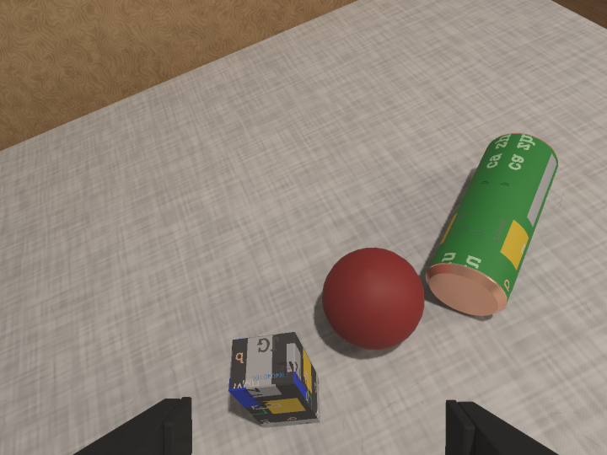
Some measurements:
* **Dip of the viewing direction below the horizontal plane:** 49 degrees
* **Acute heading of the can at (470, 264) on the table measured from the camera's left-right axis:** 59 degrees
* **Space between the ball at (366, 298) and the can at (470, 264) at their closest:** 0.6 centimetres
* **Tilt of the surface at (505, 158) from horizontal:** 12 degrees
